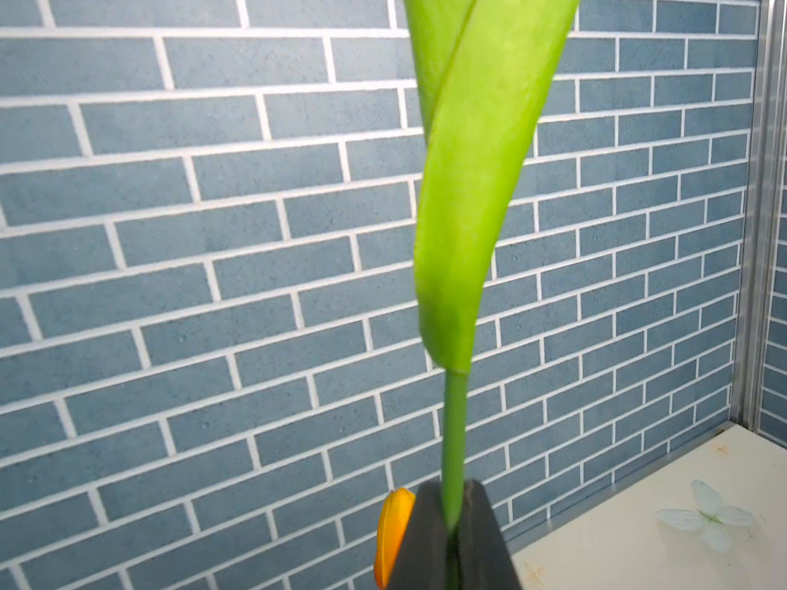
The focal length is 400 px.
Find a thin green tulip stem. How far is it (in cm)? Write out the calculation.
Pixel: (456, 379)
Edge pixels: (449, 534), (456, 372)
Span in pixels = sqrt((456 - 449)^2 + (534 - 372)^2) = 162 px
Real span: about 3.0 cm
Depth = focal length * real span / span in pixels = 400 * 3.0 / 162 = 7.4 cm
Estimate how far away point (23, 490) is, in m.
0.321
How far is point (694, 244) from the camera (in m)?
0.606
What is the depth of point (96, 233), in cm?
31.2
